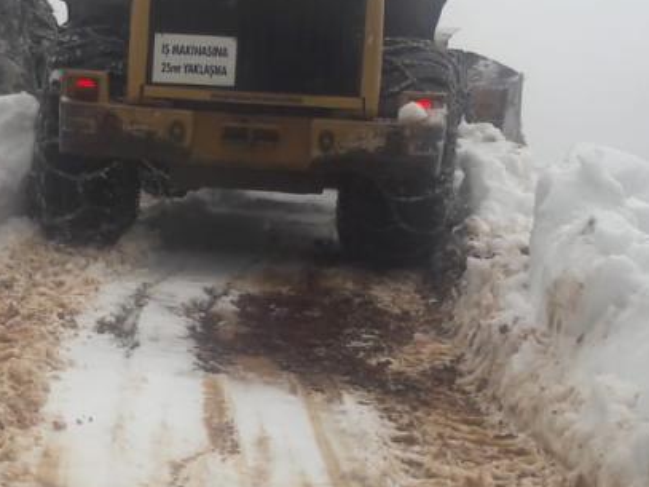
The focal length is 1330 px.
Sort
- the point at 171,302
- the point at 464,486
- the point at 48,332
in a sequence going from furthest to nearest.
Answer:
the point at 171,302
the point at 48,332
the point at 464,486

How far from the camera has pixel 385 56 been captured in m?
8.97

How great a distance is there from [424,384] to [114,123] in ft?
9.92

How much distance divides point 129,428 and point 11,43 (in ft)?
36.1

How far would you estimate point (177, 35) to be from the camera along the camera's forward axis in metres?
8.37

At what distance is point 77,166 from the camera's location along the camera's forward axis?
885 cm

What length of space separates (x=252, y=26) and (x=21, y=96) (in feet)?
7.45

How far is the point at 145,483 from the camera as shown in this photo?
4.56 m

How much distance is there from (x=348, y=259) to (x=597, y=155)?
7.45 ft

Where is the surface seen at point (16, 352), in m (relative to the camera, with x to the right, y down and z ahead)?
(-1.38, 0.49, 5.92)

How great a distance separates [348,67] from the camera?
8460mm

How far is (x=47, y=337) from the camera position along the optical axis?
6.30 meters

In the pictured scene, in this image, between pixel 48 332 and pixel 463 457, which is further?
pixel 48 332

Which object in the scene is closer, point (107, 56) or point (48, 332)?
point (48, 332)

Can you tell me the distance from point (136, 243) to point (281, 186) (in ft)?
3.67

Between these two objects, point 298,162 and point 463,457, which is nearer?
point 463,457

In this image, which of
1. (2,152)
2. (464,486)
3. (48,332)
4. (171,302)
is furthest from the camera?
(2,152)

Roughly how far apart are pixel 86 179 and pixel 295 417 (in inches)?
146

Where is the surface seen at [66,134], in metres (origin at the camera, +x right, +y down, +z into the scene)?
(-1.64, -0.69, 8.36)

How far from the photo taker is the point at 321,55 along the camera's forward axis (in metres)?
8.44

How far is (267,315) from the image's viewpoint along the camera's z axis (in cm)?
753

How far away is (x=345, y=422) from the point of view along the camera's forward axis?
18.3 ft

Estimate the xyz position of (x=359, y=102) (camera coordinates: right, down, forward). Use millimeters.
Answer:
(214, -890, 8472)
